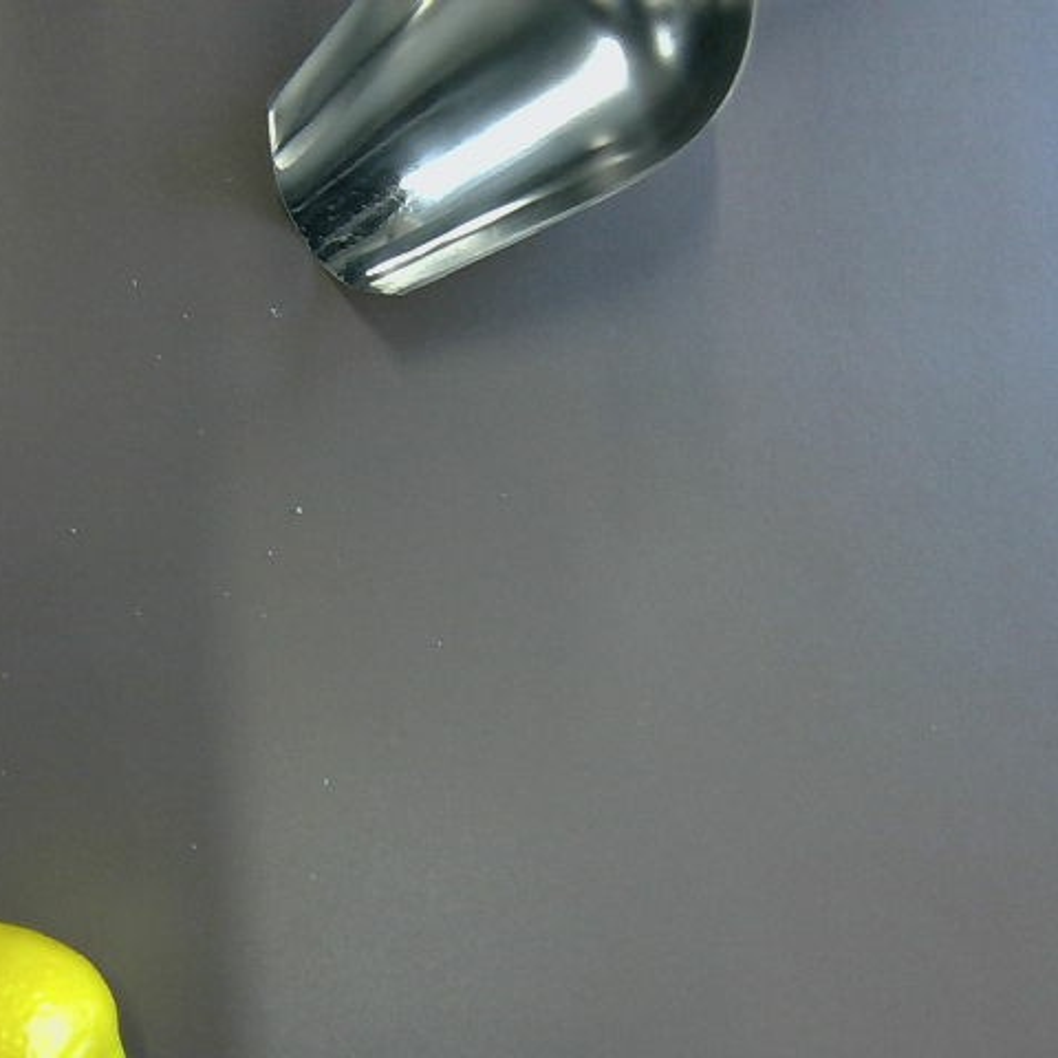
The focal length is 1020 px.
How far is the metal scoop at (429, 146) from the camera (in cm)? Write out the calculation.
Real size ≈ 12.0 cm
Opposite edges: (272, 146), (682, 146)
Apparent size = 682 - 272 = 410 px
Distance from the camera = focal length × real size / apparent size = 1020 × 12.0 / 410 = 29.9 cm
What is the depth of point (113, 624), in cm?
32.0
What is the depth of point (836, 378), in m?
0.326
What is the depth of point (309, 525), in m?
0.321
